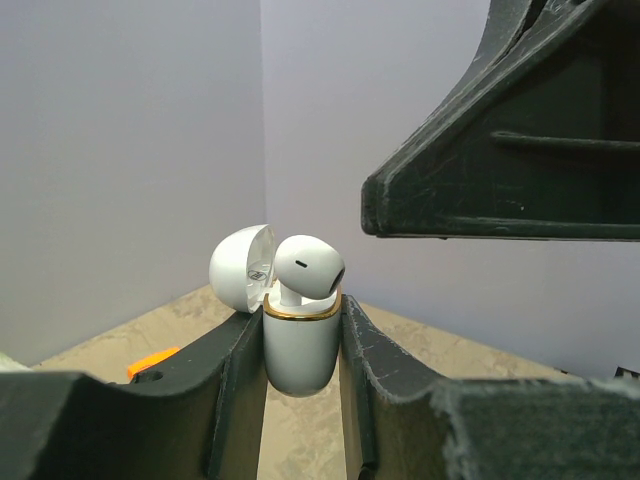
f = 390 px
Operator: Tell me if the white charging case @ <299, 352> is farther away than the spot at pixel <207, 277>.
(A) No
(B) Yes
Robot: A
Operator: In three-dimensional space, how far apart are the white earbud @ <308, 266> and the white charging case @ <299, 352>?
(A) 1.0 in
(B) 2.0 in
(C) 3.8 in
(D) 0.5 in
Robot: A
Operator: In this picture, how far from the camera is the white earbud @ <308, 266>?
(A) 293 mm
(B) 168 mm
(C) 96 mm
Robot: C
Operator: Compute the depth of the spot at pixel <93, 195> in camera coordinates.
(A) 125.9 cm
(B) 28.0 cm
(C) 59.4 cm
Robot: C
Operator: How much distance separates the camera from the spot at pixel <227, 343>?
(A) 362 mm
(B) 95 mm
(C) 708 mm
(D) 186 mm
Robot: B
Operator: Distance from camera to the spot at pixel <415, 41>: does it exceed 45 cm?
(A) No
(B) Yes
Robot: B
